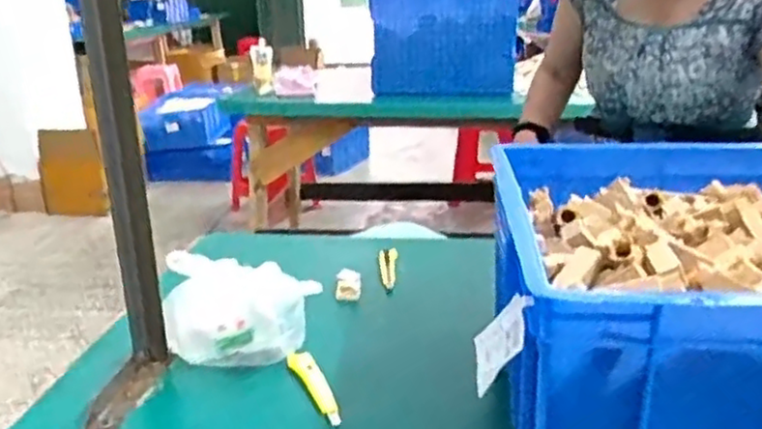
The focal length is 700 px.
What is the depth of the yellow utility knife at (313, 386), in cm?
75.7
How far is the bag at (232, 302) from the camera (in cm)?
83.1
